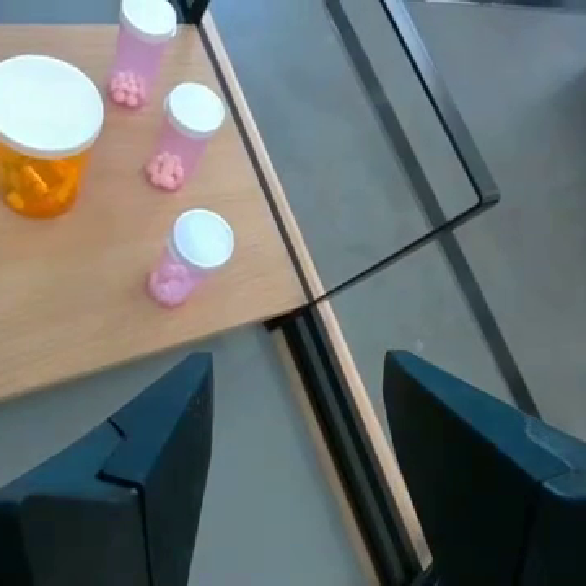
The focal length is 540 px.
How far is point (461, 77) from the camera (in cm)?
199.6
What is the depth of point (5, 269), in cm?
24.4
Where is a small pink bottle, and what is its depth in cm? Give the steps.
Position in the image: (201, 246)
Endpoints: (170, 240), (205, 276)
Apparent size = √((205 - 170)² + (276 - 240)²) = 50 px
Actual size ≈ 2.0 cm
Depth = focal length × actual size / apparent size = 540 × 2.0 / 50 = 21.6 cm
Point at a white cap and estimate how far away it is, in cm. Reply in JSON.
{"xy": [41, 98], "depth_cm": 20.7}
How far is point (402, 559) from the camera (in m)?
0.306
